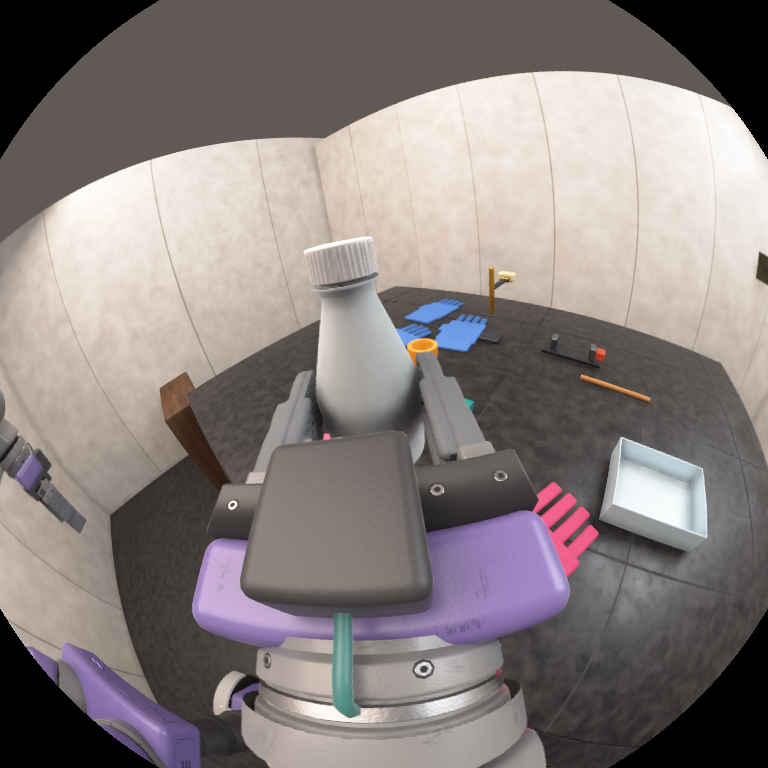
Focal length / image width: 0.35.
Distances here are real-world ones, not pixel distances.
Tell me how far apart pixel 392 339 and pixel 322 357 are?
3.5 cm

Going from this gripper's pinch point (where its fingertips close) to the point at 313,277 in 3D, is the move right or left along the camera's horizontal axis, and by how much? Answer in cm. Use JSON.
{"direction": "left", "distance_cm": 2.1}

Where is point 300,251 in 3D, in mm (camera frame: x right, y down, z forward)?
(-843, -1337, 2391)

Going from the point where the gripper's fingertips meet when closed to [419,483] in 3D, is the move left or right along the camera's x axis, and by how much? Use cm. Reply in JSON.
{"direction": "right", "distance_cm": 1.9}

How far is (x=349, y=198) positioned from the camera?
213.2 cm

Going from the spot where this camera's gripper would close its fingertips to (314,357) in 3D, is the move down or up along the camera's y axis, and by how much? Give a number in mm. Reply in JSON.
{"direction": "up", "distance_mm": 133}

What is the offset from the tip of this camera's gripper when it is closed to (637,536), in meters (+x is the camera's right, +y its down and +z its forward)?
(0.605, 0.360, 0.193)

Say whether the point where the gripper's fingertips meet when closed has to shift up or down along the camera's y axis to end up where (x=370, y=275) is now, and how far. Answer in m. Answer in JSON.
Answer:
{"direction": "up", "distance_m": 0.047}

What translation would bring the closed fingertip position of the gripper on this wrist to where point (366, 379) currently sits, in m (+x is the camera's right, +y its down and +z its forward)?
(0.002, 0.000, -0.037)

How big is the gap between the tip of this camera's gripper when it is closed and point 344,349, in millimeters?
43

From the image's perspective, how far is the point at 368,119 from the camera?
148.5cm

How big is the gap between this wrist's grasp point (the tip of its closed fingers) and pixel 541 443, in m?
0.707

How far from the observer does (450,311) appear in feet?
5.084

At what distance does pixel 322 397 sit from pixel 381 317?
0.050 metres

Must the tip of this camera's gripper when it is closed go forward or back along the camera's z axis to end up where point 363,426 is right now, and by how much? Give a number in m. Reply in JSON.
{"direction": "back", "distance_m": 0.029}

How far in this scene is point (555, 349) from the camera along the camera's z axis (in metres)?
1.008

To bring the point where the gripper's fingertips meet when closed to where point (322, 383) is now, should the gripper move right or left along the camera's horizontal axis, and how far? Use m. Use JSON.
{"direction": "left", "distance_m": 0.021}

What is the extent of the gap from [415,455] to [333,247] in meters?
0.121

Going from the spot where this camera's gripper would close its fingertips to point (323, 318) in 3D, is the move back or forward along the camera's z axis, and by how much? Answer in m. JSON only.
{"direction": "back", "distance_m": 0.038}

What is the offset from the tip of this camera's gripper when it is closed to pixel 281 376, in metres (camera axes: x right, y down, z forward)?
(-0.479, -0.034, 1.057)
